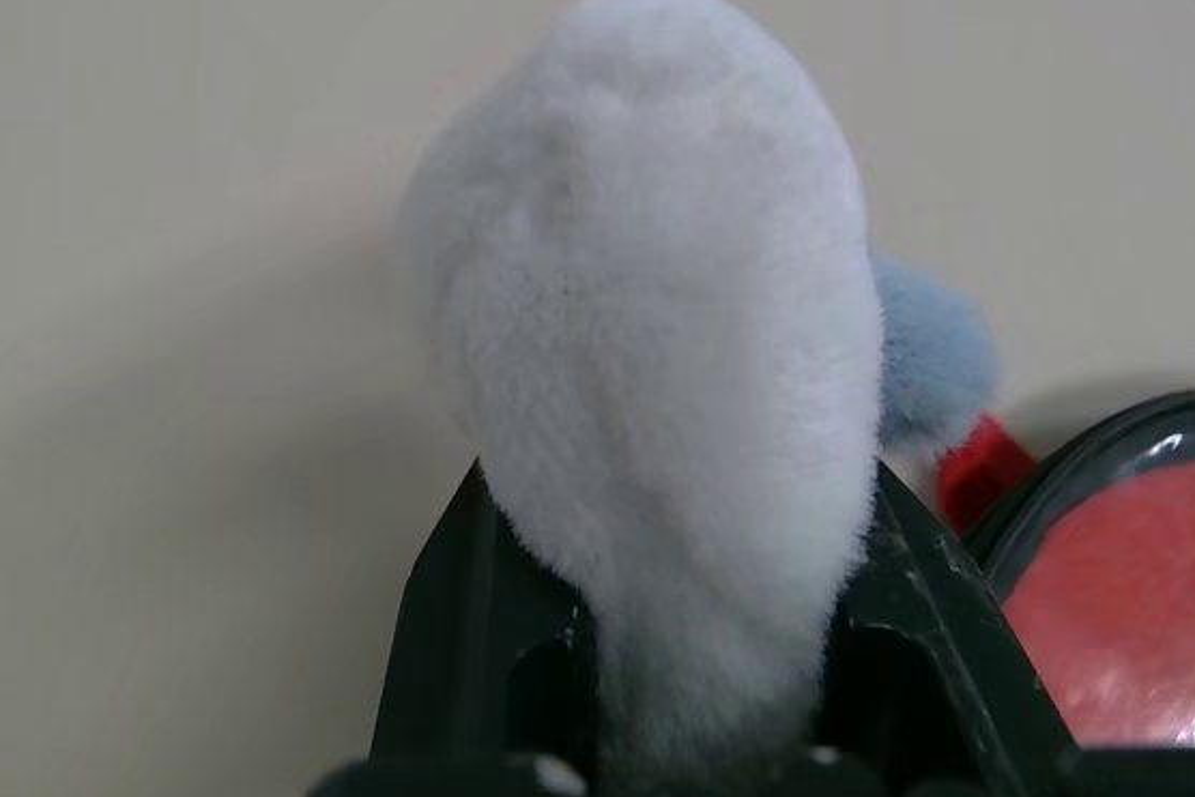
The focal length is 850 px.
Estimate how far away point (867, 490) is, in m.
0.06
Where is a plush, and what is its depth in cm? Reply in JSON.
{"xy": [645, 282], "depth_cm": 6.2}
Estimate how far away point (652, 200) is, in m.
0.06
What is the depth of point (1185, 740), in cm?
15.3
